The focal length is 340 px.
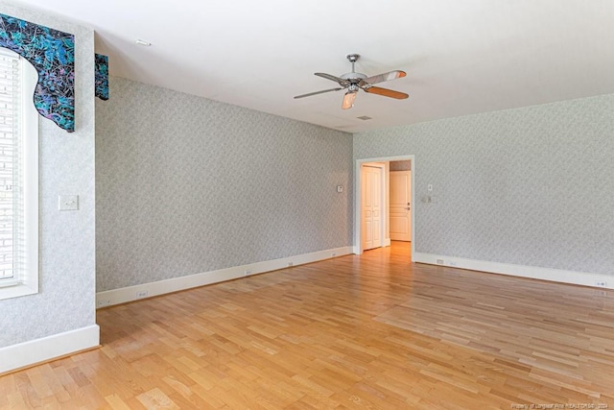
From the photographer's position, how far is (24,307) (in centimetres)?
263

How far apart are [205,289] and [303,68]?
325 cm

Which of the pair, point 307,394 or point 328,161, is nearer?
point 307,394

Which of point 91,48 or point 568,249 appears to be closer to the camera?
point 91,48

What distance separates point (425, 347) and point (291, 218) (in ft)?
12.4

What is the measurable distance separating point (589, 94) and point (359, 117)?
11.0 ft

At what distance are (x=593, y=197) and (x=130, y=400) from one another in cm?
616

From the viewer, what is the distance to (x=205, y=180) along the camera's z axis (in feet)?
16.4

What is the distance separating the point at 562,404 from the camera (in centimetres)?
212

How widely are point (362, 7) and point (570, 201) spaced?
4.59 m

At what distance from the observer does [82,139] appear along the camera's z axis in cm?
292

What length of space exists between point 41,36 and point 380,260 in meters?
6.19

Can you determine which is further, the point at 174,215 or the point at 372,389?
the point at 174,215

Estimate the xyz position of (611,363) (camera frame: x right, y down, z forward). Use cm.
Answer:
(241, 125, 265)

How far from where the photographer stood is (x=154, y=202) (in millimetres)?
4469

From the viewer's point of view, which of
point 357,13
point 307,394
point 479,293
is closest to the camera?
point 307,394

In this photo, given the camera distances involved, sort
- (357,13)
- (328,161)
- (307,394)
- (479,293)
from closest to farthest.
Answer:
(307,394) < (357,13) < (479,293) < (328,161)

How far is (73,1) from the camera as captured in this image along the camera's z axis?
258 centimetres

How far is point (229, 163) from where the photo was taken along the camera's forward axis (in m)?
5.29

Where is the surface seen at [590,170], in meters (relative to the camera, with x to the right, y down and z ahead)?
(4.17, -0.51, 4.93)

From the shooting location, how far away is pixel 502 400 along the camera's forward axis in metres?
2.16

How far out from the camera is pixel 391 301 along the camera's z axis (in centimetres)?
425

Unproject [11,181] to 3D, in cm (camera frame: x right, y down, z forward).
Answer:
(-229, -18, 260)
